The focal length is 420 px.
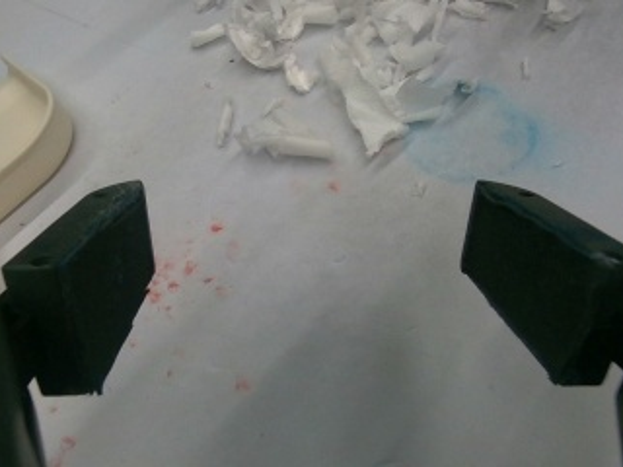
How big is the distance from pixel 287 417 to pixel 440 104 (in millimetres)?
126

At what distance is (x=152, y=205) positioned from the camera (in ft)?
0.55

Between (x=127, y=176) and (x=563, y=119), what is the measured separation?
0.561 feet

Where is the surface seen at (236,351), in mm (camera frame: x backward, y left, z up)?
(-131, 23, -37)

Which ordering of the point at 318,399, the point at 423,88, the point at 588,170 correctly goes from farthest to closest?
the point at 423,88
the point at 588,170
the point at 318,399

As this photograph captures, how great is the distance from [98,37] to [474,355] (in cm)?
26.2

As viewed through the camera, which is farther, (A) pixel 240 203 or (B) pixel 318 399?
(A) pixel 240 203

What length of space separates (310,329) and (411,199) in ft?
0.18

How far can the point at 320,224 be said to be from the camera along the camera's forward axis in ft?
0.49

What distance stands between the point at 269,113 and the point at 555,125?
0.11 meters

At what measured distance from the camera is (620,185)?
0.446 ft

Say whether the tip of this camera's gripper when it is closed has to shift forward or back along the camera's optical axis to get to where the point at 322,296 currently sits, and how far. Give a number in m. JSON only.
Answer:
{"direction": "forward", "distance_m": 0.027}

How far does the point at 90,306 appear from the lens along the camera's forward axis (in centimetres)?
7.3

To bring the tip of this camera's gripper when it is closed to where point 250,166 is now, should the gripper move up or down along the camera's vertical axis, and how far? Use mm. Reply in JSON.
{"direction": "up", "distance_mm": 22}

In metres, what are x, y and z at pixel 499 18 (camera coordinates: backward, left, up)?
(-0.185, -0.080, 0.092)

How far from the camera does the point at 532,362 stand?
0.377 feet

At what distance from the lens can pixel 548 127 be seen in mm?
152

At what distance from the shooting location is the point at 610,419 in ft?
0.35

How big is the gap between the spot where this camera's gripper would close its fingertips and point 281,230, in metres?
0.04

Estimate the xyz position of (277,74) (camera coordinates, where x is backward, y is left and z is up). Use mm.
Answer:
(-195, 16, 73)

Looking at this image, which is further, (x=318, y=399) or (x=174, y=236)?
(x=174, y=236)

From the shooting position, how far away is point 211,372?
0.422 ft

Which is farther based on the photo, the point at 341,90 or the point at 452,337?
the point at 341,90

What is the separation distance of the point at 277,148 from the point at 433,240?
0.230ft

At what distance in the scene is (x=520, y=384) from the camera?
11.3 cm

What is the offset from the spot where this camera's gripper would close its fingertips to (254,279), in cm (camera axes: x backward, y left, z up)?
(-3.5, 1.8, -2.0)

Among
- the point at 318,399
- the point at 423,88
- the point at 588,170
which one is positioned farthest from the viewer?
the point at 423,88
